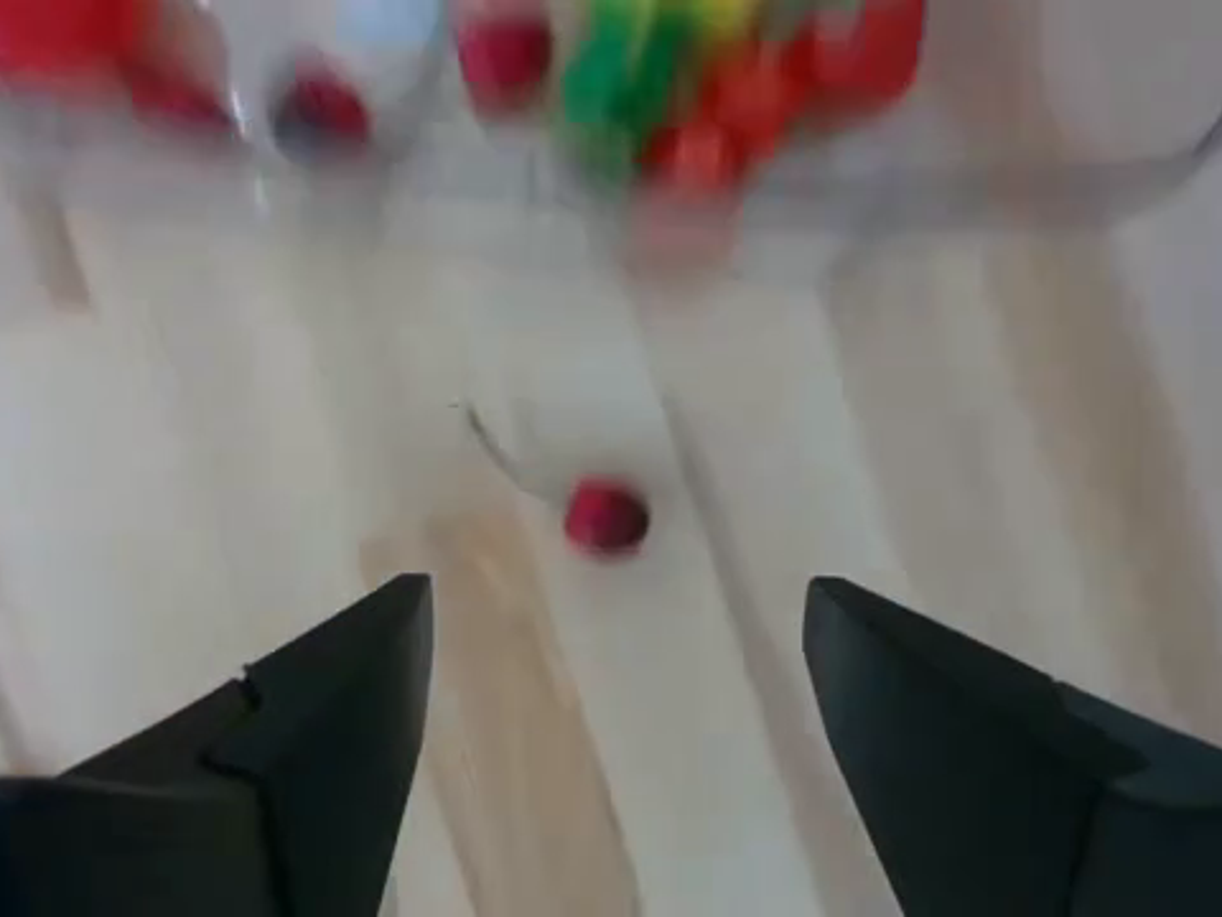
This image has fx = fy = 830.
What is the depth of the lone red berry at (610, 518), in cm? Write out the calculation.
Real size ~ 2.2 cm
Endpoints: (566, 496), (644, 535)
Apparent size = sqrt((644 - 566)**2 + (535 - 496)**2) = 87 px
Distance = focal length * real size / apparent size = 830 * 2.2 / 87 = 21.0 cm
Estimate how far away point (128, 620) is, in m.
0.212
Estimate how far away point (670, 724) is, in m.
0.214
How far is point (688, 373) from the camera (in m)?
0.212
